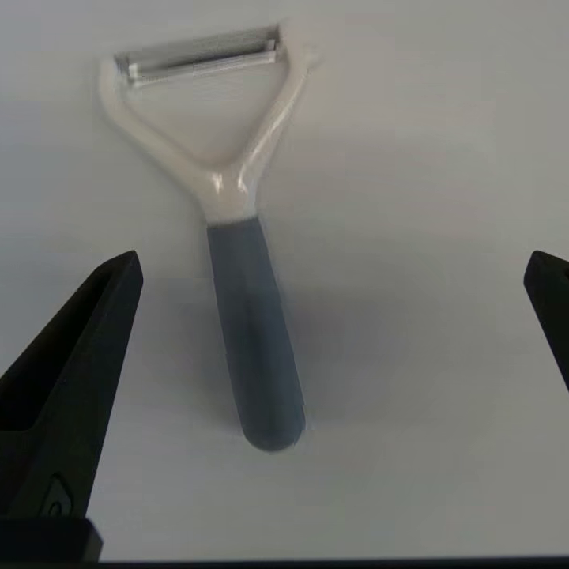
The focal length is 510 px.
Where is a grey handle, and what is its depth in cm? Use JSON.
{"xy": [257, 341], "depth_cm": 17.5}
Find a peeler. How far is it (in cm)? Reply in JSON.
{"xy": [221, 184], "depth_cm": 18.0}
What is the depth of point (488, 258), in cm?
19.1
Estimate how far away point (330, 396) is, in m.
0.202
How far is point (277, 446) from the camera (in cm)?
18.5
